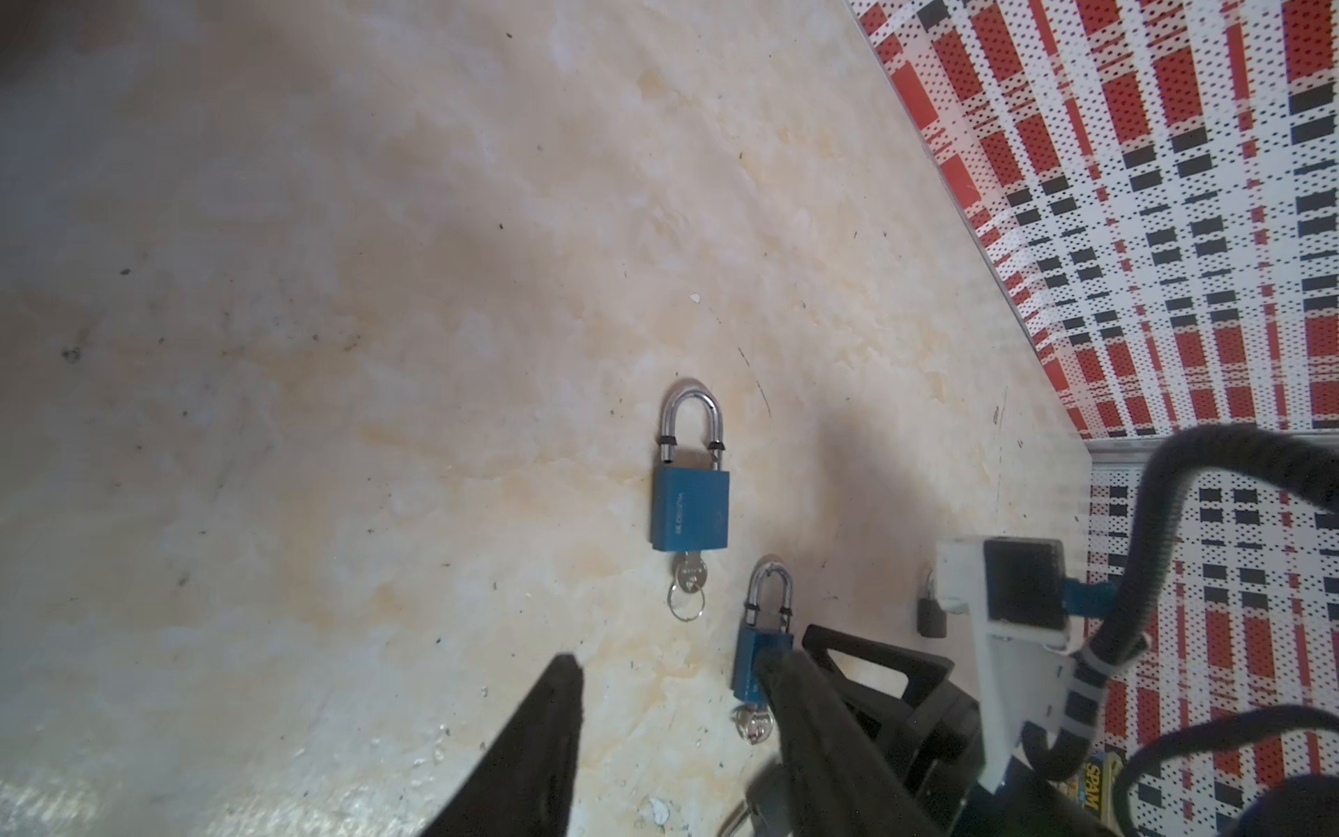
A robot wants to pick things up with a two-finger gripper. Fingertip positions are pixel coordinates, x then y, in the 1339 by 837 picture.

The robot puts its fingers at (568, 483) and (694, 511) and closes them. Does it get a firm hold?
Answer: No

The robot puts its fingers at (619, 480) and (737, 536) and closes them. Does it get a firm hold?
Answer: Yes

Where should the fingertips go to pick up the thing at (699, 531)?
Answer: [[625, 474], [738, 485]]

